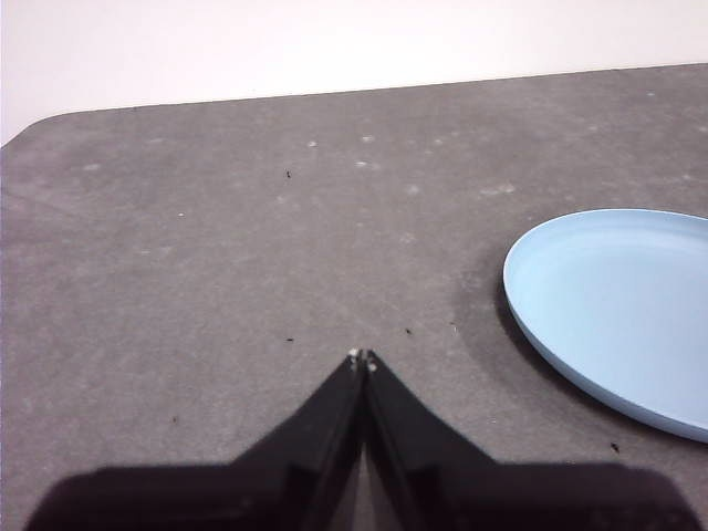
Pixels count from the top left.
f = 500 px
- Which of the spot at [634, 226] or the spot at [75, 81] is the shorter distance from the camera? Reply in plain English.
- The spot at [634, 226] is in front.
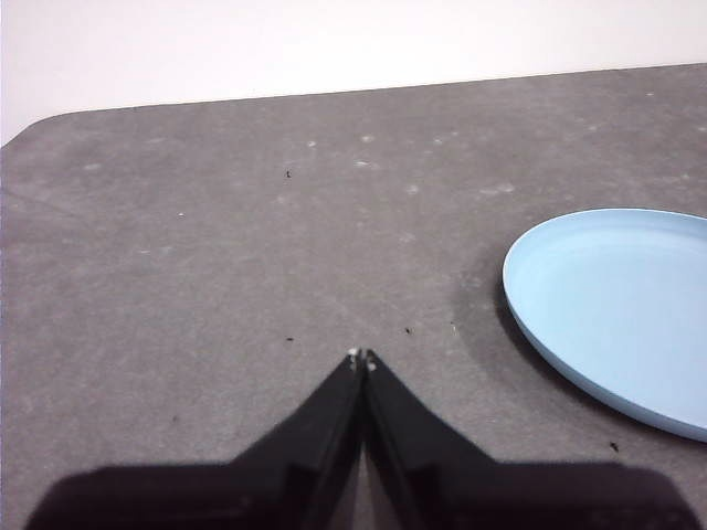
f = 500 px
- Which of the spot at [343, 110] or the spot at [232, 392] is the shorter distance from the camera? Reply in plain English.
- The spot at [232, 392] is in front.
